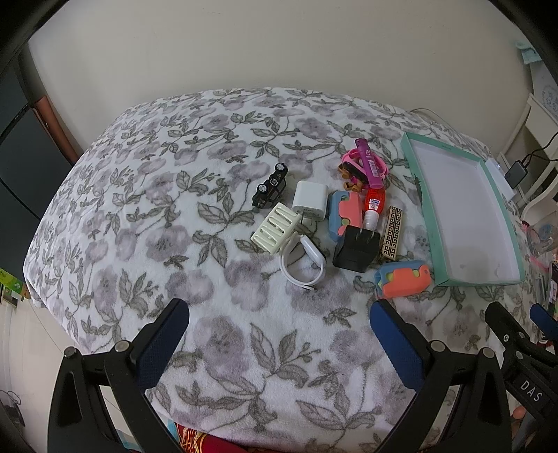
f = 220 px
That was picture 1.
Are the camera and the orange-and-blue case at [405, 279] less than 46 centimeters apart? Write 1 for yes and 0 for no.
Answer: 1
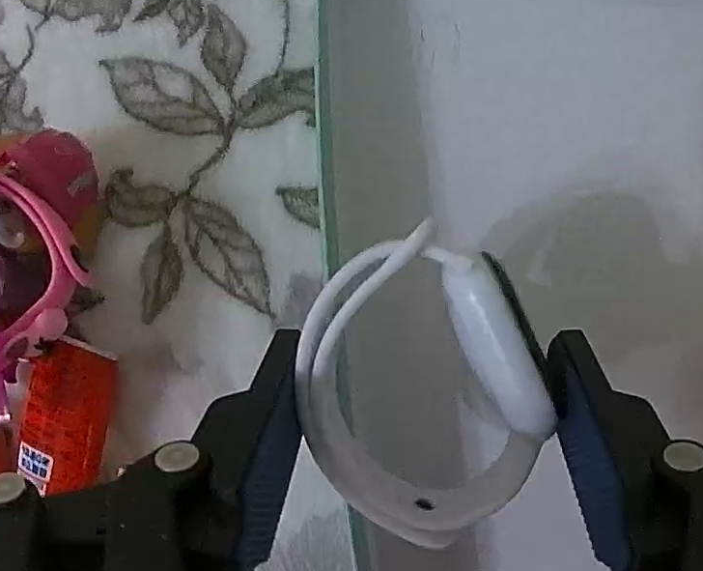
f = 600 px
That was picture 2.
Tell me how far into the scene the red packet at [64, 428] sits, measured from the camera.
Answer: 14.7 centimeters
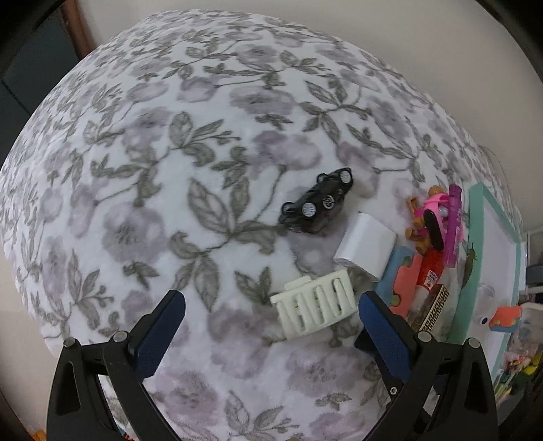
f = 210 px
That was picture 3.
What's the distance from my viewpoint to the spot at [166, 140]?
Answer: 17.9 centimeters
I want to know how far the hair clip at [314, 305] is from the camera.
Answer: 11.9 centimeters
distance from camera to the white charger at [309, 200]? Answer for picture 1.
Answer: 25.8 centimeters
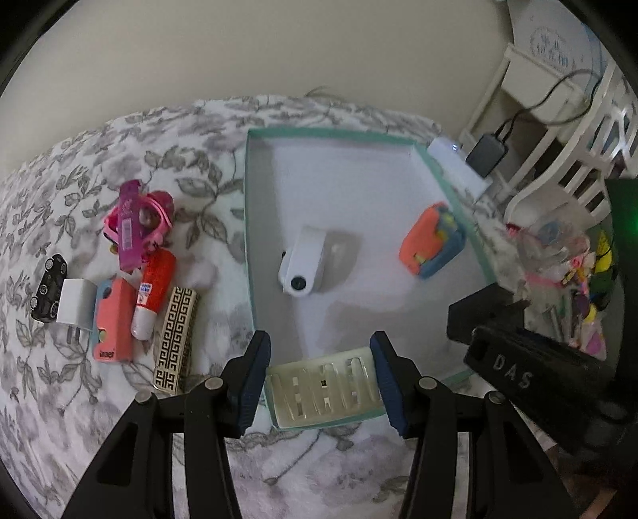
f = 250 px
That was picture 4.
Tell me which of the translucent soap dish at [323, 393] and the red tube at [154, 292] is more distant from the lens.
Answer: The red tube
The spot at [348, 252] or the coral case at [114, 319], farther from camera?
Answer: The spot at [348, 252]
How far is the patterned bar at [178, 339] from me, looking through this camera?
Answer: 15.0 centimeters
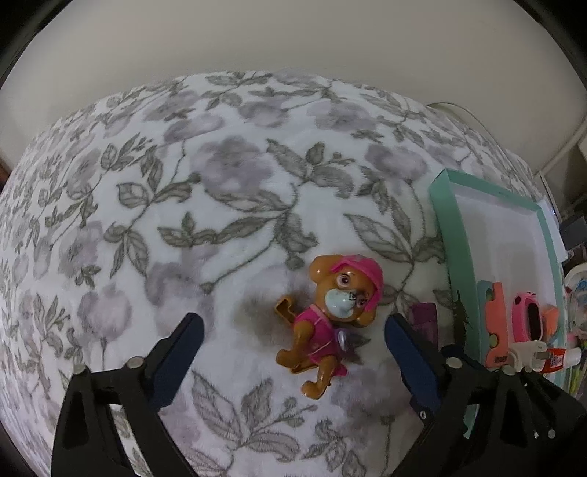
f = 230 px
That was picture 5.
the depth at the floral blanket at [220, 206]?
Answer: 16.0 centimeters
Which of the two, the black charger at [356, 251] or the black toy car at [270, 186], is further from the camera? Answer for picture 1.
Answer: The black toy car
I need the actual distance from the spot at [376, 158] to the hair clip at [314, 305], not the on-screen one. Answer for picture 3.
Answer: 17.4 centimeters
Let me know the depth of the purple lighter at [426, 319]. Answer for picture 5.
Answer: 13.0 centimeters
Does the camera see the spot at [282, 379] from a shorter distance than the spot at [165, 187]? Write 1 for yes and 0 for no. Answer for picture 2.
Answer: 1
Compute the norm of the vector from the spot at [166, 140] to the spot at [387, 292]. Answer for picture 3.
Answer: 25.3 centimeters
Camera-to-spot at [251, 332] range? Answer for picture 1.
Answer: 21.4 centimeters
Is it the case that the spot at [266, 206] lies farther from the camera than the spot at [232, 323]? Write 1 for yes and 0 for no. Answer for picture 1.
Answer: 1
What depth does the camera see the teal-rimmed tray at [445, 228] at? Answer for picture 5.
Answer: 15.5 centimeters
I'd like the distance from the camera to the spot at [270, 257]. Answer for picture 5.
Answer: 14.9 centimeters
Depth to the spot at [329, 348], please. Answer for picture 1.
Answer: 20.2 centimeters
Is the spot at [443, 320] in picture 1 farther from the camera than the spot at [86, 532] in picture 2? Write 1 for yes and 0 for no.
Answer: 1
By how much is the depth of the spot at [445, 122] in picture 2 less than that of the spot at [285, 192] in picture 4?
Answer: 5.6 centimeters
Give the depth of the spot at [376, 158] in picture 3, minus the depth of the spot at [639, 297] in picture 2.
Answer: 3.4 centimeters
